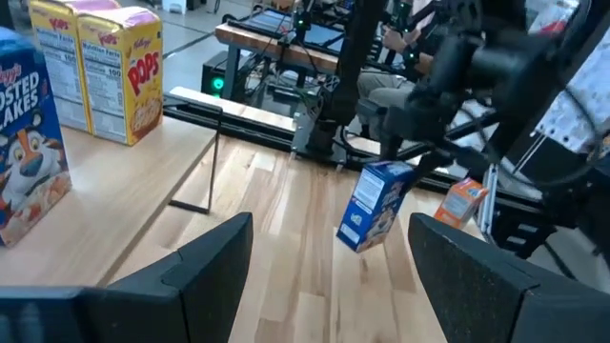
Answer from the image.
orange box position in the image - (x=460, y=202)
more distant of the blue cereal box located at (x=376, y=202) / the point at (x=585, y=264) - the point at (x=585, y=264)
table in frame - yes
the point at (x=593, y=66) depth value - 260 centimeters
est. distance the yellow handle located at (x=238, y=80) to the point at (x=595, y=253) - no yellow handle in view
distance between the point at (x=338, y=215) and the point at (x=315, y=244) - 9 centimeters
